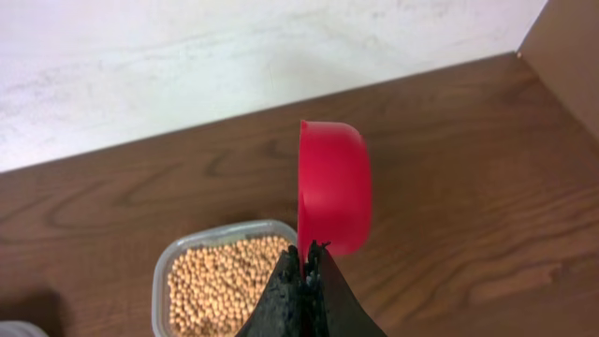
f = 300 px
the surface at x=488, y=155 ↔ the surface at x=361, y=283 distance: 26.3 cm
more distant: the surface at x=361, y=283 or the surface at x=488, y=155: the surface at x=488, y=155
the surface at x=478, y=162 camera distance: 43.2 cm
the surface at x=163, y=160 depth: 47.2 cm
